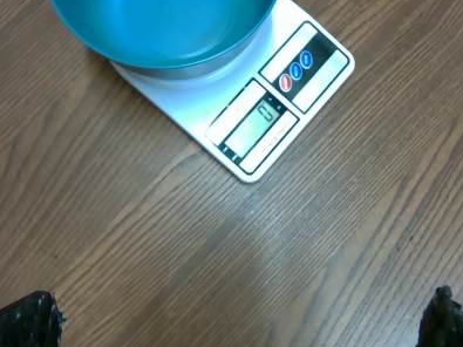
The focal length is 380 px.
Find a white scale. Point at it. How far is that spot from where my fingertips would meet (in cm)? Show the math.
Where the fingertips would meet: pixel (241, 313), depth ≈ 9.5 cm
White scale: pixel (245, 107), depth ≈ 33.1 cm
Forward = object depth - fingertip depth = 33.1 - 9.5 = 23.6 cm
Right of the fingertips ≈ 0.1 cm
Down from the fingertips ≈ -9.6 cm
Straight-line distance = √(forward² + right² + down²) = √(23.6² + 0.1² + (-9.6)²) = 25.5 cm
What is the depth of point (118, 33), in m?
0.312
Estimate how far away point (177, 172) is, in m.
0.343
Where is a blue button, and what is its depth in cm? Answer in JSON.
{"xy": [297, 72], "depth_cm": 33.8}
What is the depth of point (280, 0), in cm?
34.3
